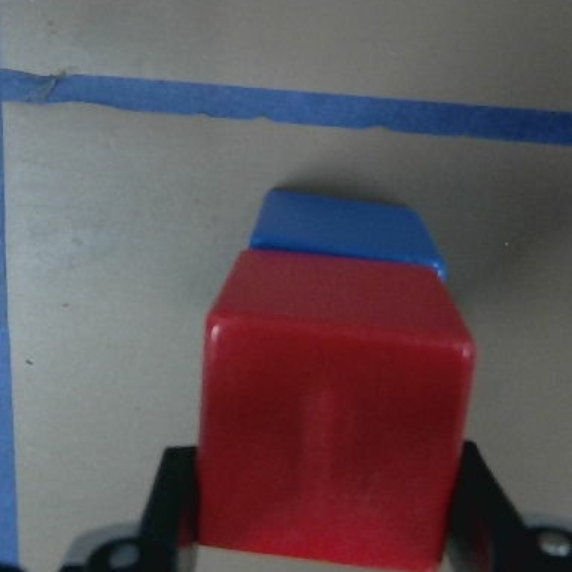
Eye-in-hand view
closest between the blue block @ (x=346, y=227) and the red block @ (x=337, y=410)	the red block
the red block @ (x=337, y=410) width across	4.9 centimeters
